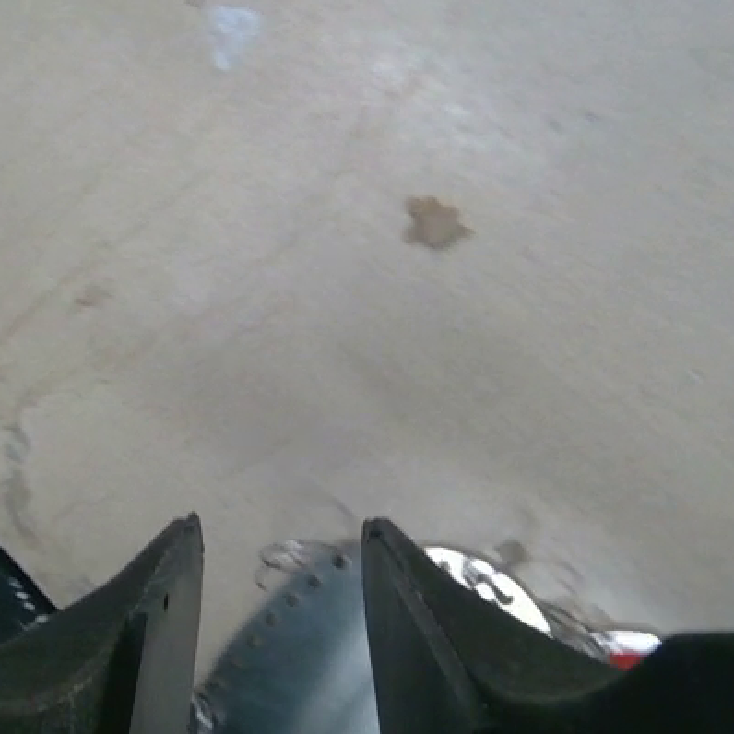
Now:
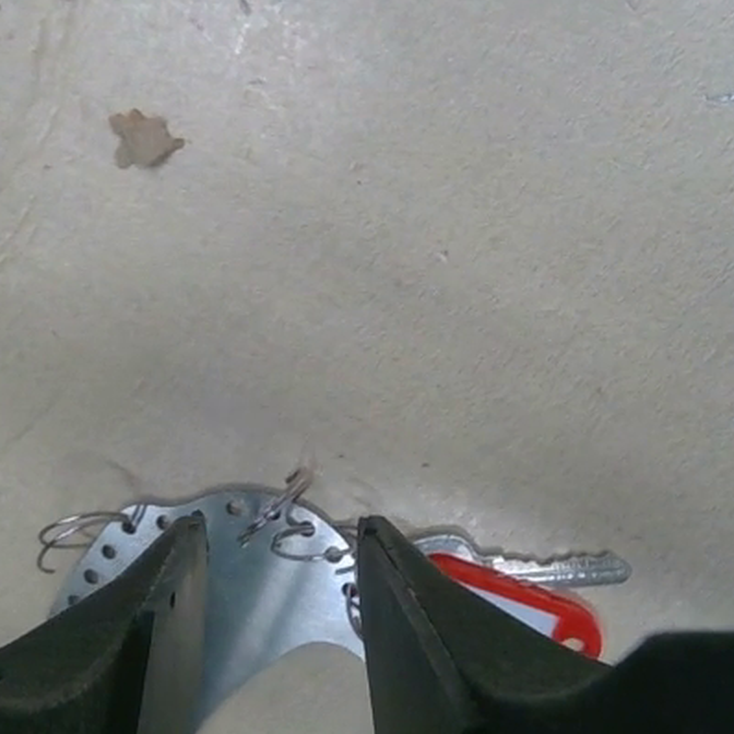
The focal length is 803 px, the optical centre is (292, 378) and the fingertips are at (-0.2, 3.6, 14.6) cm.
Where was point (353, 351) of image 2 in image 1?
[589, 445]
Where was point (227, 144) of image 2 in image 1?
[511, 241]
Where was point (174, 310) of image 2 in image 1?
[427, 377]
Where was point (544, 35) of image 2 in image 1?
out of view
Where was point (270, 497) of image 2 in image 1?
[477, 561]
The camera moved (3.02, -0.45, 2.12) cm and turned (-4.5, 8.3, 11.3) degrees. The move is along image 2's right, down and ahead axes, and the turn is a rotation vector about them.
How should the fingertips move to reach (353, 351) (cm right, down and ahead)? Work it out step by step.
Same point in image 1: (589, 445)
Lens distortion: small
Corrected for the turn = (589, 445) rotated by (4.5, -8.3, -11.3) degrees = (464, 335)
Disparity in x = 464 - 353 = 111 px
Pixels from centre = 464 - 292 = 172 px
Depth = (focal length · move right - pixels from centre · move ahead) / disparity = (803 · 3.02 - 172 · 2.12) / 111 = (2425.06 - 364.64) / 111 = 2060.42 / 111 = 18.6 cm
Right of the camera = (x - centre x) · depth / focal length = (353 - 292) · 18.6 / 803 = 1.4 cm
Down from the camera = (y - centre y) · depth / focal length = (351 - 378) · 18.6 / 803 = -0.6 cm
From the fingertips = (right, down, depth) - fingertips = (1.4, -0.6, 18.6) - (-0.2, 3.6, 14.6) = (1.6, -4.2, 4.0) cm
If I closed now, would that point be between the fingertips? no
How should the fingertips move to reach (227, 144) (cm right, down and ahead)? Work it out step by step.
Same point in image 1: (511, 241)
Lens distortion: small
Corrected for the turn = (511, 241) rotated by (4.5, -8.3, -11.3) degrees = (357, 151)
Disparity in x = 357 - 227 = 130 px
Pixels from centre = 357 - 292 = 65 px
Depth = (focal length · move right - pixels from centre · move ahead) / disparity = (803 · 3.02 - 65 · 2.12) / 130 = (2425.06 - 137.8) / 130 = 2287.26 / 130 = 17.6 cm
Right of the camera = (x - centre x) · depth / focal length = (227 - 292) · 17.6 / 803 = -1.4 cm
Down from the camera = (y - centre y) · depth / focal length = (144 - 378) · 17.6 / 803 = -5.1 cm
From the fingertips = (right, down, depth) - fingertips = (-1.4, -5.1, 17.6) - (-0.2, 3.6, 14.6) = (-1.2, -8.7, 3.0) cm
If I closed now, would that point be between the fingertips? no
